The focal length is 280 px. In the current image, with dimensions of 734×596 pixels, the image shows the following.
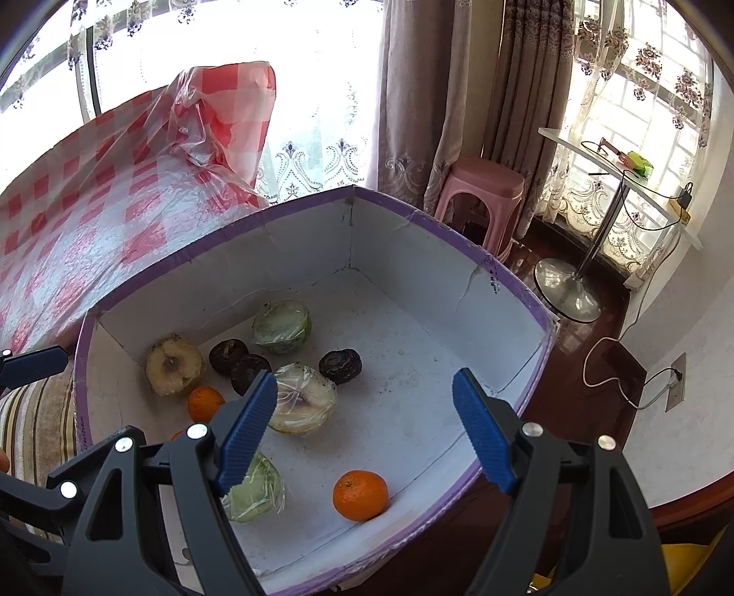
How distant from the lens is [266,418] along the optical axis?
9.5 cm

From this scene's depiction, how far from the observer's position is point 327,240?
0.312 metres

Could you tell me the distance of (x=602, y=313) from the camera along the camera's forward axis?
1.096 m

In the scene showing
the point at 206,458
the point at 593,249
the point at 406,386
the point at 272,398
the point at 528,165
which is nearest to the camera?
the point at 206,458

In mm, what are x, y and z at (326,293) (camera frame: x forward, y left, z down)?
(332, 47, -10)

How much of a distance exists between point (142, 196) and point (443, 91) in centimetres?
92.5

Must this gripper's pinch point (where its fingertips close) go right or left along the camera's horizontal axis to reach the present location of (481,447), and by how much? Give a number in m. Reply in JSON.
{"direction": "right", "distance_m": 0.038}

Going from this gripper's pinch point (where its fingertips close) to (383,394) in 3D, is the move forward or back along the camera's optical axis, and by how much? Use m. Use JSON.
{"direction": "forward", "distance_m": 0.122}

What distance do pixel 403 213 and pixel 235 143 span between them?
0.305 m

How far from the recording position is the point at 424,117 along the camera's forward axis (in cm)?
81.5

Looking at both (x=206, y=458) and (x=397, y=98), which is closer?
(x=206, y=458)

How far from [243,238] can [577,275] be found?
145.1 cm

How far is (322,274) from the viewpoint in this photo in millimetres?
342

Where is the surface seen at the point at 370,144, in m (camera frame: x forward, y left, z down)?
(0.993, -0.019, -0.621)

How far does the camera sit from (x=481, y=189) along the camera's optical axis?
90.0cm

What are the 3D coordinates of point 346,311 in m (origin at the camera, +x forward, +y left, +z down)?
(0.314, 0.022, 0.011)

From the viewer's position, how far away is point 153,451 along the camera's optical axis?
6.0 cm

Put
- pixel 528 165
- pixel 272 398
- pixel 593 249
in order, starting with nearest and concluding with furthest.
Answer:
pixel 272 398, pixel 593 249, pixel 528 165

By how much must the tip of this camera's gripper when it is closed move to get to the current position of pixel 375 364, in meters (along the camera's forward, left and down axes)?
(0.143, -0.008, 0.025)

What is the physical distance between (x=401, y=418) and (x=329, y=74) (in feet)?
3.352

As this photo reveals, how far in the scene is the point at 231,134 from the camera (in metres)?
0.346

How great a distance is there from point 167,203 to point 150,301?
0.149 m

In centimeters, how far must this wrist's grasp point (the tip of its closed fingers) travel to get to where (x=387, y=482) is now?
13.1

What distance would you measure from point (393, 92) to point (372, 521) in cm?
106.6

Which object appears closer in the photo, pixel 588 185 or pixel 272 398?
pixel 272 398

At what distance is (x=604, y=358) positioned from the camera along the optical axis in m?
0.925

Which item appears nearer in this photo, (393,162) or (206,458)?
(206,458)
